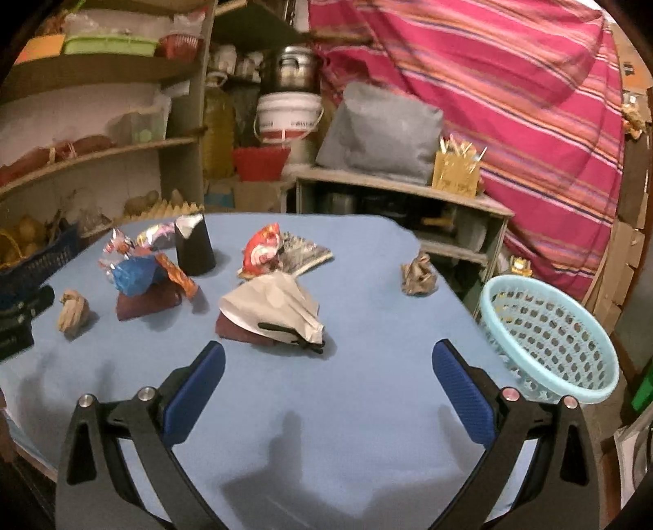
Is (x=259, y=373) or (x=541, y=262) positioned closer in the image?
(x=259, y=373)

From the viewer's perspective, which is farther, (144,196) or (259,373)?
(144,196)

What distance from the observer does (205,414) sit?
5.67 inches

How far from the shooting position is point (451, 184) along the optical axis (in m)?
0.71

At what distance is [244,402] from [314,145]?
1.07 m

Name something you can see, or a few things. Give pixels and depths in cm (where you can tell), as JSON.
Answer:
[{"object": "grey cushion", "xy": [384, 131], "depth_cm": 76.1}, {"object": "striped red cloth", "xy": [510, 102], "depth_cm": 72.2}, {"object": "brown paper wad", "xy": [418, 273], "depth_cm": 28.2}, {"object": "white face mask", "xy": [278, 312], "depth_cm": 19.6}, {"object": "light blue basket", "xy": [547, 338]}, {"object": "white bucket", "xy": [288, 116], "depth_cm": 89.6}]

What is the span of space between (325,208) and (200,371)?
3.037ft

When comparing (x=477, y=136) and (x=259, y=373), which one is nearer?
(x=259, y=373)

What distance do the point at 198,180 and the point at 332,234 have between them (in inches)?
25.29

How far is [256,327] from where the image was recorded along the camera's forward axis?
18.8 centimetres

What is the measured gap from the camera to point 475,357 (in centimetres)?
20.2

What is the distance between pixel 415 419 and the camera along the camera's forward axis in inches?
5.96

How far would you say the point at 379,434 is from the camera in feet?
0.47

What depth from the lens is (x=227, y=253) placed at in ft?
1.24

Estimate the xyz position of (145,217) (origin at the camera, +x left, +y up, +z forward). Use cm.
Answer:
(64.7, 17.8, 70.6)

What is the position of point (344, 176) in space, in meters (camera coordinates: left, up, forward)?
(-0.057, 0.302, 0.795)

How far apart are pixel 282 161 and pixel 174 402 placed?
90.9 centimetres

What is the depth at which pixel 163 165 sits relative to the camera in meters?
0.83
